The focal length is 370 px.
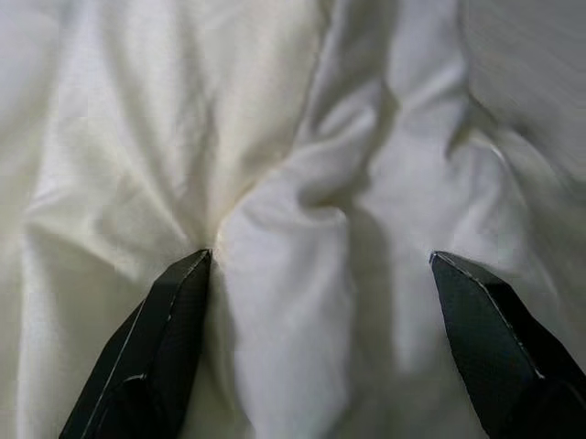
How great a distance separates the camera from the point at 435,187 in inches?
4.82

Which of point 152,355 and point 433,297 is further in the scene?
point 433,297

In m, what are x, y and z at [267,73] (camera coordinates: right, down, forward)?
(-0.007, -0.038, 0.103)

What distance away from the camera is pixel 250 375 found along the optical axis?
0.086m

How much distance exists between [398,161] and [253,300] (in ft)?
0.216

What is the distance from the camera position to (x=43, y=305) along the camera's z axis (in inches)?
3.45

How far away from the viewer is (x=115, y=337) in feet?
0.238

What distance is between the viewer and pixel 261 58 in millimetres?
107

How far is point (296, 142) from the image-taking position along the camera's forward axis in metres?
0.107

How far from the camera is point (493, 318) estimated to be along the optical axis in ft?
0.270

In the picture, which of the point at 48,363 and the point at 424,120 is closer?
the point at 48,363

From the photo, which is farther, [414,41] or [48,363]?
[414,41]

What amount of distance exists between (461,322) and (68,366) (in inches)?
3.73

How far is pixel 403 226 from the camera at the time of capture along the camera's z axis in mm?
119

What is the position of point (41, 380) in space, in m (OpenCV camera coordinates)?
(-0.055, 0.037, 0.080)

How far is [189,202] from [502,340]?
8.5 centimetres

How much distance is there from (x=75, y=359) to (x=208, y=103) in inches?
2.91

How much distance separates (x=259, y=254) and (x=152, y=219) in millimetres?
33

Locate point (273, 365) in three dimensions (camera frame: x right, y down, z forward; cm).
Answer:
(-0.5, 3.5, 8.5)

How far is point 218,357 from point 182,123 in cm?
6.5

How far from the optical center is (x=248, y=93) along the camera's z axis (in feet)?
0.337
